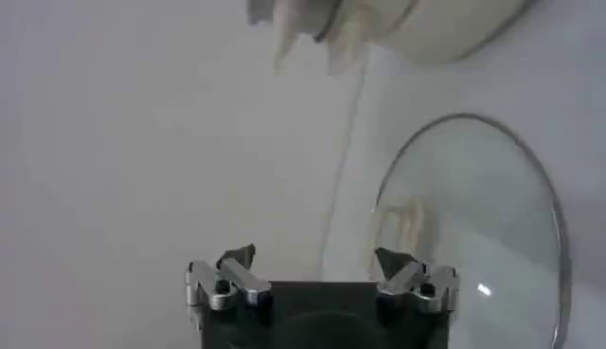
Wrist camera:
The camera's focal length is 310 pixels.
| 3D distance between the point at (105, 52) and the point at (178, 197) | 12 inches |
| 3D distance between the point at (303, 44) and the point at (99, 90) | 15 inches |
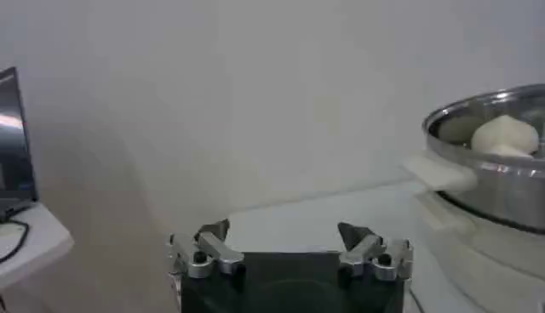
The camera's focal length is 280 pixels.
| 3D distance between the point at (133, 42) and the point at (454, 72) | 28 inches |
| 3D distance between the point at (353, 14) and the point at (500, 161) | 17 inches |
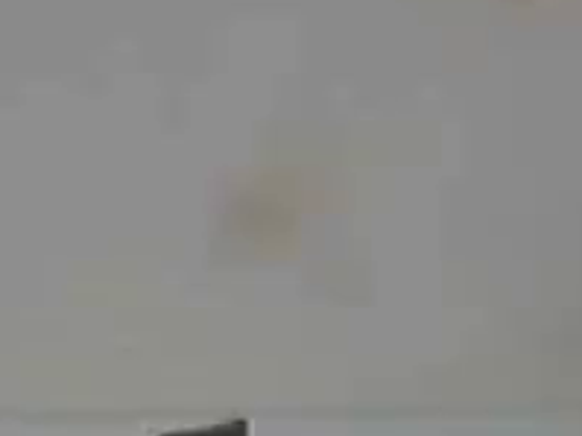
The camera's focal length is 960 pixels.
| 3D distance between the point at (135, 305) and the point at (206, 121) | 5 inches |
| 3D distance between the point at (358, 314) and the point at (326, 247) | 2 inches |
